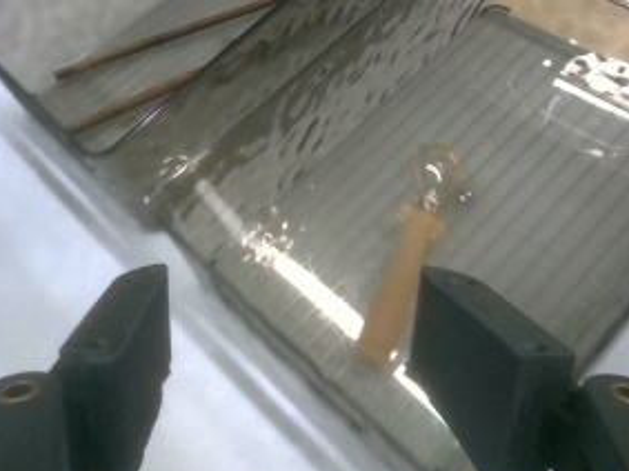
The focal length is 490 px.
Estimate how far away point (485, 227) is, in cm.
24.5
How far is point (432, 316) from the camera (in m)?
0.094
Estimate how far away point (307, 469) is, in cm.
21.6
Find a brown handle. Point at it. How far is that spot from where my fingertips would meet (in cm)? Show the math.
Where the fingertips would meet: at (286, 295), depth ~ 11.2 cm
Brown handle: at (387, 321), depth ~ 22.9 cm
Forward = object depth - fingertip depth = 22.9 - 11.2 = 11.7 cm
Right of the fingertips ~ 5.7 cm
Down from the fingertips ~ 1.9 cm
Straight-line distance = sqrt(forward**2 + right**2 + down**2) = sqrt(11.7**2 + 5.7**2 + 1.9**2) = 13.2 cm
